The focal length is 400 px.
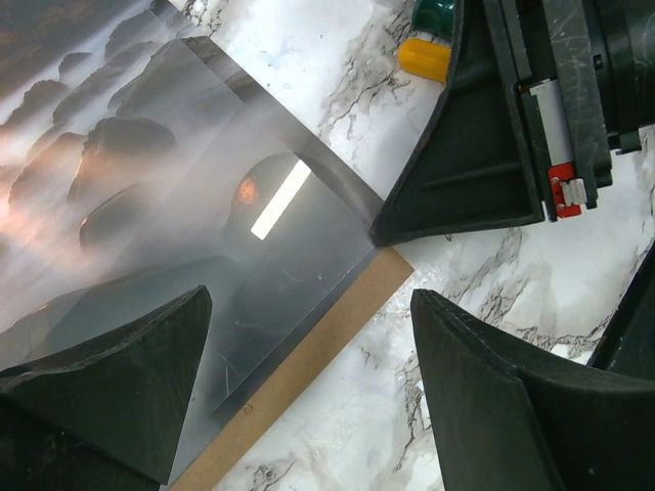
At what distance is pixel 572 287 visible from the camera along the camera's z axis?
233 millimetres

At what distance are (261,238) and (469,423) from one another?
0.144m

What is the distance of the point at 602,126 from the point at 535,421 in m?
0.109

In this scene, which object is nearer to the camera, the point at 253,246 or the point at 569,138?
the point at 569,138

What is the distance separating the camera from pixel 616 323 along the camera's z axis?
233mm

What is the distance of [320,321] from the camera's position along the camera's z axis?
8.14 inches

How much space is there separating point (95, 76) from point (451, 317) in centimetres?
21.7

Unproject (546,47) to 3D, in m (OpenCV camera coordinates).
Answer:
(0.075, -0.070, 0.137)

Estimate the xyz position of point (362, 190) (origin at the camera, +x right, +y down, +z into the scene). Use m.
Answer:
(0.018, -0.033, 0.223)

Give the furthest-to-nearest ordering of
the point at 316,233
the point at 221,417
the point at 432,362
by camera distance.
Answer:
the point at 316,233 → the point at 221,417 → the point at 432,362

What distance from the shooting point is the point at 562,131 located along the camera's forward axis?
0.137m

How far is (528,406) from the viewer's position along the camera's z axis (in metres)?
0.065

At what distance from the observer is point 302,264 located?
21.0 centimetres

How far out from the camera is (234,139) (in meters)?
0.216

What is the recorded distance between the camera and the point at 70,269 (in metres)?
0.193

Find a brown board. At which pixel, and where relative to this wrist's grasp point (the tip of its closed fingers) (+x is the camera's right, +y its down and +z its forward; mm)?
(306, 348), offset (-6, 31, 54)

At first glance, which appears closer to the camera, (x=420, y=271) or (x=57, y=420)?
(x=57, y=420)

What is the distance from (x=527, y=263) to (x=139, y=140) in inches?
8.84
